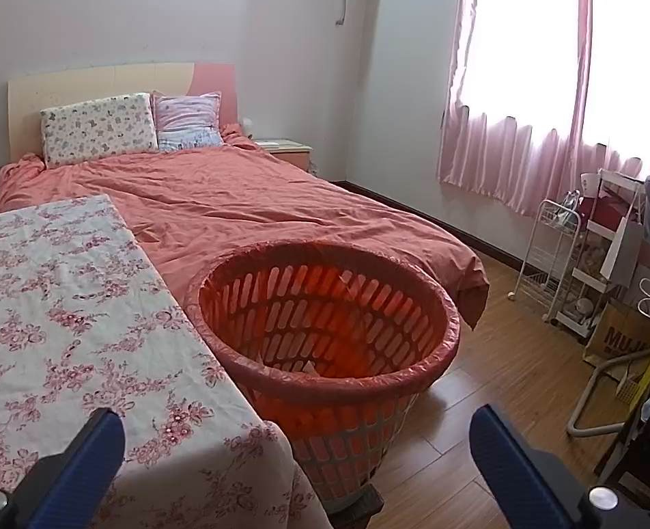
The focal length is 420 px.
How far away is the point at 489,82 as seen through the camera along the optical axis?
94.26 inches

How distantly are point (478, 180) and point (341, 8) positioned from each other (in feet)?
5.892

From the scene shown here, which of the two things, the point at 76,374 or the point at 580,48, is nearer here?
the point at 76,374

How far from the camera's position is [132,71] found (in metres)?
2.223

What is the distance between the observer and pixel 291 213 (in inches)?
56.83

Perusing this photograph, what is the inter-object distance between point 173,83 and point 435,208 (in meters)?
2.007

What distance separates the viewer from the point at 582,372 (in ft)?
5.154

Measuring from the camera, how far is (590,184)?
164.9cm

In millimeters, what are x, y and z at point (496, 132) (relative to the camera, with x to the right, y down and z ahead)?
(1094, -854, 2440)

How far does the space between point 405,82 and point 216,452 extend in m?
3.214

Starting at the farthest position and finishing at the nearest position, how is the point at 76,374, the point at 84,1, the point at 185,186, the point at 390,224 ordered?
1. the point at 84,1
2. the point at 185,186
3. the point at 390,224
4. the point at 76,374

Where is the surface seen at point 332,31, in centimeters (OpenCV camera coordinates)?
(8.3, -188.6, 303.4)

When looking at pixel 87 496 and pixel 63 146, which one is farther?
pixel 63 146

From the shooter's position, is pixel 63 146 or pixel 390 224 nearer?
pixel 390 224

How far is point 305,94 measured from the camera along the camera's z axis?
314.3 centimetres

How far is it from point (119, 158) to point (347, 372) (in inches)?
79.38

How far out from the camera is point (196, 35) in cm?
244.3

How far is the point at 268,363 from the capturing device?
0.585m

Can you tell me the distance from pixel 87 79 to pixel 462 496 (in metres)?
2.740

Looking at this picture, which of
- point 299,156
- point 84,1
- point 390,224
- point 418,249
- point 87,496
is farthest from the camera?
point 299,156

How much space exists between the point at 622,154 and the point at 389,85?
1.883m

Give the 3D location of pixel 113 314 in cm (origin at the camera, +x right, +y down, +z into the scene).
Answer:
(-18.7, 4.2, 33.8)

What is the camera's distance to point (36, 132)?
1957mm
